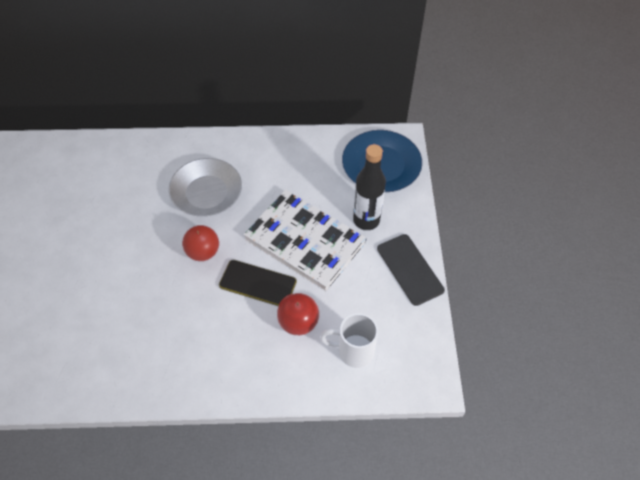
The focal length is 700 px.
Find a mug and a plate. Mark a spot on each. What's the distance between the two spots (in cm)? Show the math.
Mug: at (356, 335), depth ≈ 136.7 cm
Plate: at (394, 160), depth ≈ 160.6 cm
Offset across the image ≈ 38.3 cm
Depth offset = 160.6 - 136.7 = 23.9 cm
Distance = √(offset across the image² + depth offset²) = √(38.3² + 23.9²) = 45.1 cm
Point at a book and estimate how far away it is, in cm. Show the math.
Pixel: (305, 239)
Edge pixels: (264, 212), (347, 265)
Size in the image = √((347 - 264)² + (265 - 212)²) = 98 px
Physical size ≈ 21.9 cm
Distance from the camera = focal length × physical size / size in the image = 700 × 21.9 / 98 = 156.4 cm
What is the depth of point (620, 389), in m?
2.18
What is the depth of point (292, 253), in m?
1.45
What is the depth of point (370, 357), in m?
1.32
